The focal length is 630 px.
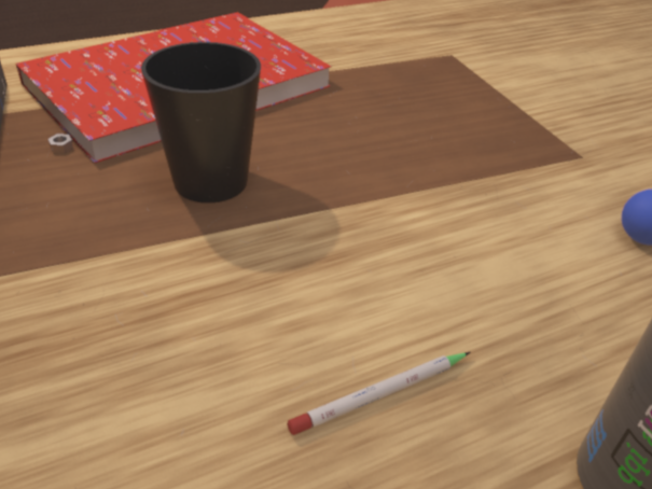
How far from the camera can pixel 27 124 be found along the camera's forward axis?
0.54m

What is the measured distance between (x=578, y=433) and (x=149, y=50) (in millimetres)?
508

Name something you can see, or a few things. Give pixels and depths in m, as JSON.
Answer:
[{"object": "book", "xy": [116, 94], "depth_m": 0.544}, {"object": "nut", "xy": [60, 143], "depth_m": 0.503}, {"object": "pen", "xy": [372, 393], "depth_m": 0.335}]

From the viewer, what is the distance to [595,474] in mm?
292

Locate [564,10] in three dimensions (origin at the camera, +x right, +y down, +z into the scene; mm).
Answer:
(309, -305, 825)

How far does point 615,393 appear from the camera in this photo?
278 millimetres

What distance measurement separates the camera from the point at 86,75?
56.8 cm

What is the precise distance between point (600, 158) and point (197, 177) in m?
0.34

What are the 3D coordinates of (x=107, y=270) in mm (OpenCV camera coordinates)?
(-142, 17, 407)

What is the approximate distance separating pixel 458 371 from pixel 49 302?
9.79 inches

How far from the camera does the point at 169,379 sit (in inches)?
13.54

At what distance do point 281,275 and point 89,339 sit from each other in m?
0.12

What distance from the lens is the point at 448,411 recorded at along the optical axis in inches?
13.30

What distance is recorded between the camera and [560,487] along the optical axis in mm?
308

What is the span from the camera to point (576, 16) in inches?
31.85
